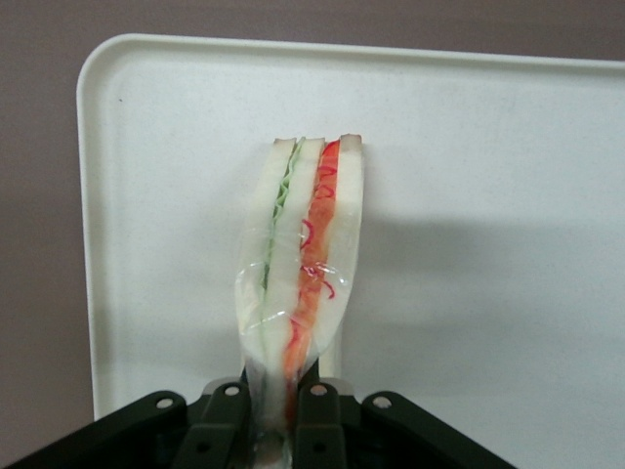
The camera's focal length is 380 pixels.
Which is nearest the camera out of the tray near (487, 195) and the sandwich near (304, 264)? sandwich
Tell me the distance from the viewpoint to the point at (429, 446). (Unit: centimeters) Leave out the unit. 9.2
How far does the camera sit from the point at (363, 215) (centimeters)? Leave out the unit. 21.5
Estimate the distance that separates the sandwich near (304, 264) and the tray near (487, 195). (Unit: centimeters) Leave out the unit. 12.3
how far between the point at (513, 296) and the point at (574, 223)
(Unit: centimeters) Leave out the unit. 5.2
At what distance from the camera does the point at (574, 223) appear (centimeters)? Leave out the unit. 20.9
